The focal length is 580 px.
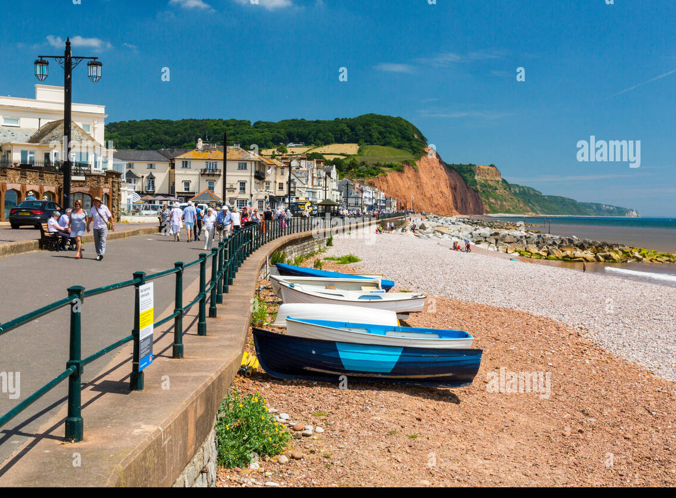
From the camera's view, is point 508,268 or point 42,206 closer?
point 42,206

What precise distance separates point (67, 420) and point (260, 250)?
16.3 metres

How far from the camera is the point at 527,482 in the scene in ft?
22.1

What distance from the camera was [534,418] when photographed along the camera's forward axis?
935cm

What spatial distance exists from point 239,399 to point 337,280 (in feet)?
28.8

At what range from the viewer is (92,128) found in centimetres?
7159

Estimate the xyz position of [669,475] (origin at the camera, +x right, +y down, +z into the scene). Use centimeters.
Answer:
(440, 301, 756)

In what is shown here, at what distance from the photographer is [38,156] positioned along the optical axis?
52.8 metres

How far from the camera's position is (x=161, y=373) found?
549cm

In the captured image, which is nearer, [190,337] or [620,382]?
[190,337]

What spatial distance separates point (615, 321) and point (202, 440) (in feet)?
53.5

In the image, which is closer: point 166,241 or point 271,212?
point 166,241

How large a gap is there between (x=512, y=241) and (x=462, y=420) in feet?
192

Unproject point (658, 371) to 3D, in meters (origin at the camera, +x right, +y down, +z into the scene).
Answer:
(7.13, 2.72, 12.70)

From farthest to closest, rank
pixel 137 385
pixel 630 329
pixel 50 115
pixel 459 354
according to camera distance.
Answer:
pixel 50 115 → pixel 630 329 → pixel 459 354 → pixel 137 385

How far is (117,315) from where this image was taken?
8.88m

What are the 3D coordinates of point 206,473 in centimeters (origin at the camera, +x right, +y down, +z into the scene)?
(-118, 202, 516)

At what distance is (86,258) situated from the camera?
54.5 feet

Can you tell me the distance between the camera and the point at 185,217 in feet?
86.8

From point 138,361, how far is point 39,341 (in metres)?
2.77

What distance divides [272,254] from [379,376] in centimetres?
1214

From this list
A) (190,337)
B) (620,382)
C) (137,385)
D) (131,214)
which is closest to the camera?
(137,385)

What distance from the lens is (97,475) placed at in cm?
323
